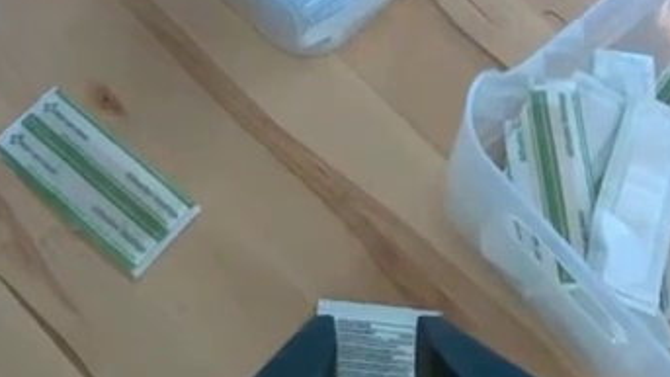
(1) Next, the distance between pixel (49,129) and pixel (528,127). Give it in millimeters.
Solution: 207 mm
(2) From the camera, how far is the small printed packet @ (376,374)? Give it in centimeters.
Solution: 25.3 cm
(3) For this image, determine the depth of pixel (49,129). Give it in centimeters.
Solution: 27.9 cm
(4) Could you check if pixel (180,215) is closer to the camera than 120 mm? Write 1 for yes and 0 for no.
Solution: 0
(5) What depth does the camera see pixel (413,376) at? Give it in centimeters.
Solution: 25.4 cm
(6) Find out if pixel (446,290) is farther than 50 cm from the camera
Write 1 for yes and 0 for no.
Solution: 0
